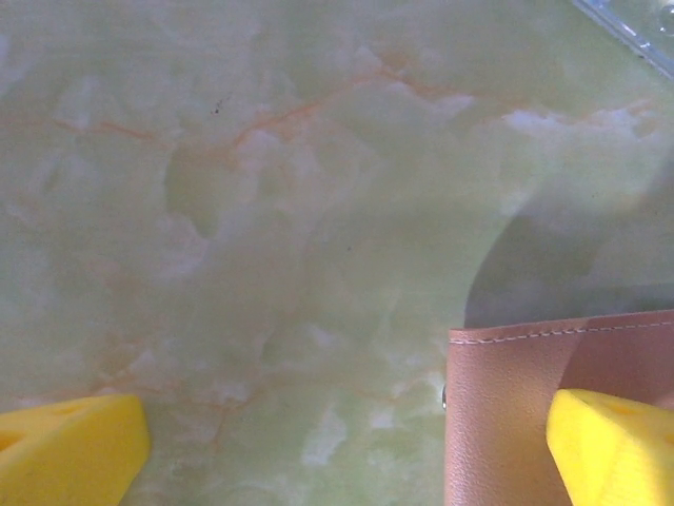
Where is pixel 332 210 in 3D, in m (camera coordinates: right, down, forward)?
(-0.001, -0.010, 0.097)

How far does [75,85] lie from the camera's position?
0.301ft

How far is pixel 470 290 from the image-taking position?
10.1 centimetres

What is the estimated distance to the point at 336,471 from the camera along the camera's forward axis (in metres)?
0.097

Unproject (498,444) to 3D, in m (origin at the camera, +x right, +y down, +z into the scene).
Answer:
(0.036, 0.043, 0.092)

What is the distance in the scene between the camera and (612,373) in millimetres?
94

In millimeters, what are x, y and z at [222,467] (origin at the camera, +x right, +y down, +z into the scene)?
(-26, 49, 94)

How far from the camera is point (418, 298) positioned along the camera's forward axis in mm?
99

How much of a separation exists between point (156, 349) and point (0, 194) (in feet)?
0.157

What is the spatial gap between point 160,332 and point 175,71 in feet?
0.195

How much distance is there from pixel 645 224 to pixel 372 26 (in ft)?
0.281

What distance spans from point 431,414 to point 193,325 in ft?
0.197

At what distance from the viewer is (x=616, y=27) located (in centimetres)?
10.5

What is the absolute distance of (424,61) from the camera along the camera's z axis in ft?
0.329

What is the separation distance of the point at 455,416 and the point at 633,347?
0.146ft

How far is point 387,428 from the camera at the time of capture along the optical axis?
0.322 ft

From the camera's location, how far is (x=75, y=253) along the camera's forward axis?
0.091 meters

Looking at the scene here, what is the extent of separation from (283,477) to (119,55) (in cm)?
10.4
